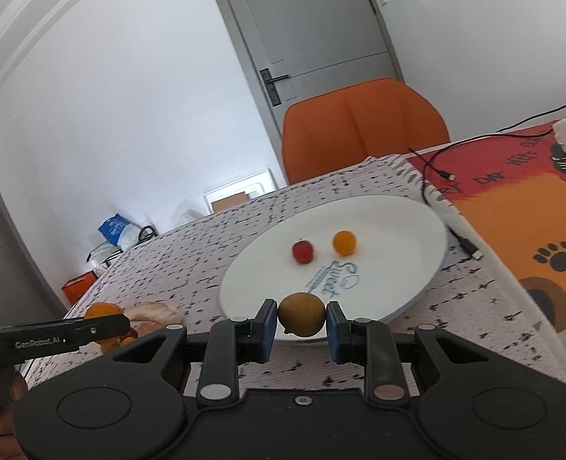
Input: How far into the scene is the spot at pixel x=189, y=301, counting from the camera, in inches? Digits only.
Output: 13.3
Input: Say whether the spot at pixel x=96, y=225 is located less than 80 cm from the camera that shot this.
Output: No
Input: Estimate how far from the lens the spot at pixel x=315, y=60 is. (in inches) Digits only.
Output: 59.2
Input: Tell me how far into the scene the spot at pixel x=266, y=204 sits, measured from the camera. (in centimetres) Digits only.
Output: 53.4
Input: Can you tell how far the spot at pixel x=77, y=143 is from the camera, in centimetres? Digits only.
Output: 175.0
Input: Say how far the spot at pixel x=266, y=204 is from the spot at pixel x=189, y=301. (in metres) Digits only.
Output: 0.250
